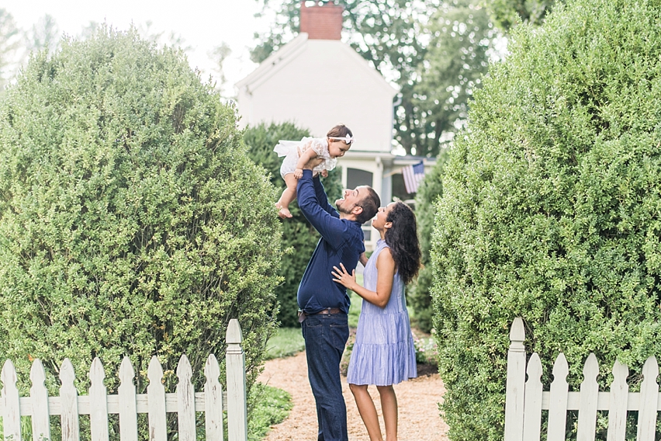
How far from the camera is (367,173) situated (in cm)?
2738

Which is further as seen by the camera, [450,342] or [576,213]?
[450,342]

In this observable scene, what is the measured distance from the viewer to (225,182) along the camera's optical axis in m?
3.93

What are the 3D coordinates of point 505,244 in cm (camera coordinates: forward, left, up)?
(374, -96, -13)

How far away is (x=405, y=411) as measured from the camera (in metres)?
7.13

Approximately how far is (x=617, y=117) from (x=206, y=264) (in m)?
2.36

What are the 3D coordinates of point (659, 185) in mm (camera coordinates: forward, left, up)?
(3505, -1691, 182)

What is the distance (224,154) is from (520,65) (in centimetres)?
185

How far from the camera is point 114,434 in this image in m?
3.89

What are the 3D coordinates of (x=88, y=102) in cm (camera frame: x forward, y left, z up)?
(390, 137, 67)

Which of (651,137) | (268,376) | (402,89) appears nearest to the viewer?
(651,137)

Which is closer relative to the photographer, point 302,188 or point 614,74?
point 614,74

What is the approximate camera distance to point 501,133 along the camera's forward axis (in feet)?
13.0

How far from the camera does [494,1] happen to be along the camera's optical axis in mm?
13206

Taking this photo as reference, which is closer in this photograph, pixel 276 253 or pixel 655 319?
pixel 655 319

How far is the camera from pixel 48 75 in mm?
4105

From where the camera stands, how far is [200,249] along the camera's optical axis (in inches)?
152

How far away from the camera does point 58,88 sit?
395 cm

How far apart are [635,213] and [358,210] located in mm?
1901

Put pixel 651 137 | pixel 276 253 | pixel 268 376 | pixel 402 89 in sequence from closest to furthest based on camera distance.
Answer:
1. pixel 651 137
2. pixel 276 253
3. pixel 268 376
4. pixel 402 89

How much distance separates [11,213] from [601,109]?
328 centimetres

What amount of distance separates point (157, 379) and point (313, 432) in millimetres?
2906

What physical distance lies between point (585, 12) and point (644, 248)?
143cm
